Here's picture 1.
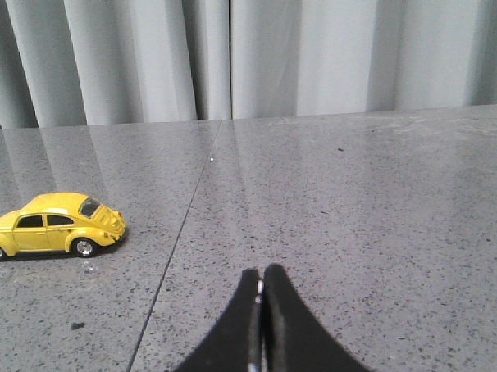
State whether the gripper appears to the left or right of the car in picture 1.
right

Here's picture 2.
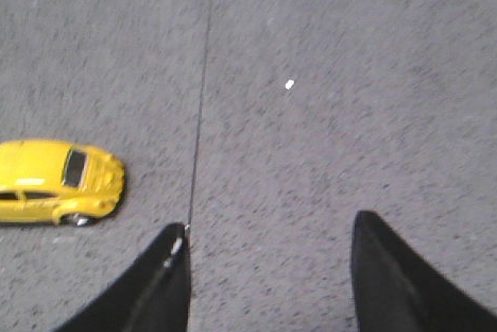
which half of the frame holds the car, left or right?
left

